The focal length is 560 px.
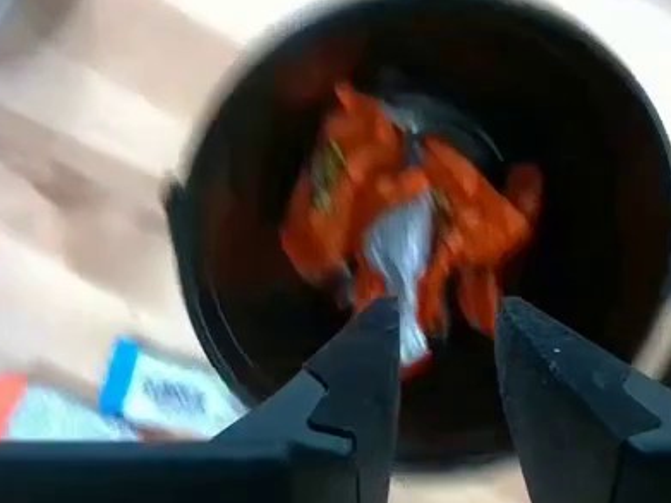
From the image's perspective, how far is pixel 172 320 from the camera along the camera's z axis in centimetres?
28.2

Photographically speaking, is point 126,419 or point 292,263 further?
point 126,419

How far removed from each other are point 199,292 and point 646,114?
0.14 metres

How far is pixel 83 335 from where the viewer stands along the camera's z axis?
11.22 inches

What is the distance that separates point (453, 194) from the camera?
0.717 ft

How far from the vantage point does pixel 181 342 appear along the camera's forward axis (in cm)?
28.3

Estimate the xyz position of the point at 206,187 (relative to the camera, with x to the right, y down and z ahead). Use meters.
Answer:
(-0.036, -0.018, 0.166)

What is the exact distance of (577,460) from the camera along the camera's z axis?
67 mm

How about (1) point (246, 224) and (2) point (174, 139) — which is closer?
(1) point (246, 224)

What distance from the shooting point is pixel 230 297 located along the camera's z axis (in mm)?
184

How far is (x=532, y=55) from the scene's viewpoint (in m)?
0.17

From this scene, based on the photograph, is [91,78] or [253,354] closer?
[253,354]

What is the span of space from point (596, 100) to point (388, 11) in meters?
0.07

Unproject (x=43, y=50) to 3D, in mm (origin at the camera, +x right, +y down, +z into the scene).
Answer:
(-131, -91, 268)

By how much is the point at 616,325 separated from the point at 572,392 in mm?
122

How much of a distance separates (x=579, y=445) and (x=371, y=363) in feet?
0.09

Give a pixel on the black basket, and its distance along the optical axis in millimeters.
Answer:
(618, 151), 171 millimeters

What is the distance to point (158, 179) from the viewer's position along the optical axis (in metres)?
0.27
